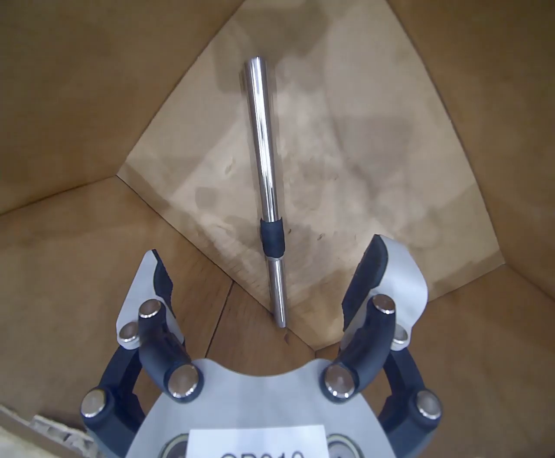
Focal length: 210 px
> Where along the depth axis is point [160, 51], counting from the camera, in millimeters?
102 millimeters
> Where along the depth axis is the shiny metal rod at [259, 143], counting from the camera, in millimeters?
146 millimeters
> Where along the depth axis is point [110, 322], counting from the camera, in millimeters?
115 millimeters
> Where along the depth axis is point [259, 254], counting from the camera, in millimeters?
202 millimeters
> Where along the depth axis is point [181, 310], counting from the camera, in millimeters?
153 millimeters
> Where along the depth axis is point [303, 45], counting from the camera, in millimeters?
127 millimeters
